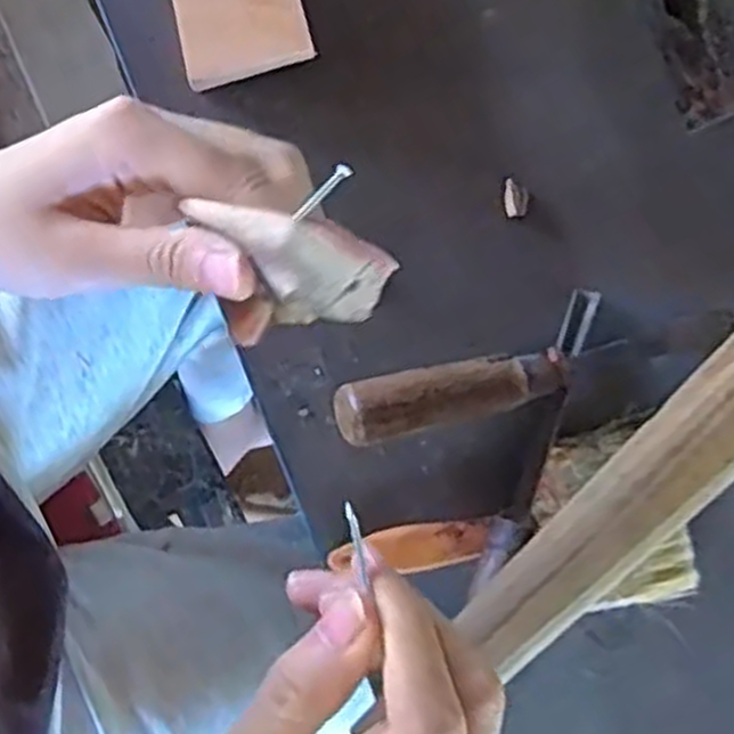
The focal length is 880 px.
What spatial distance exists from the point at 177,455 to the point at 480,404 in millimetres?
402

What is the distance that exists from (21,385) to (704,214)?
0.407 metres

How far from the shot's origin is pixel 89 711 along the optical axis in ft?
1.568

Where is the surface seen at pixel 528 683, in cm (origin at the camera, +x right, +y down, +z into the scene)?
(7.9, 16.8, 53.3)

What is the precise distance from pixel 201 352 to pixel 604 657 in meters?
0.379

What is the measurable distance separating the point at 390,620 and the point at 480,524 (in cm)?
28.5

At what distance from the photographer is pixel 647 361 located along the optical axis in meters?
0.537

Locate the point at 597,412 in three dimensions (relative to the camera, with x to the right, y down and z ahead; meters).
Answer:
(0.119, 0.021, 0.528)

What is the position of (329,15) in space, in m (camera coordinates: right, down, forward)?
(-0.024, -0.210, 0.507)

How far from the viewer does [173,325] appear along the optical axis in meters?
0.550

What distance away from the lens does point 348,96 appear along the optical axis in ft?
1.686

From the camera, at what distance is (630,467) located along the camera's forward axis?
0.483m

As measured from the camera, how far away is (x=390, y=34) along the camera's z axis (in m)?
0.519

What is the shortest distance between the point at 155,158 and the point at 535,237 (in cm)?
32.4

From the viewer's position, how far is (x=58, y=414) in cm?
50.2

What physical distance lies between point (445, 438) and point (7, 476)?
24.2 cm

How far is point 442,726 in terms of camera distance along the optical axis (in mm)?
219

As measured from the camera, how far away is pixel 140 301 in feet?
1.694
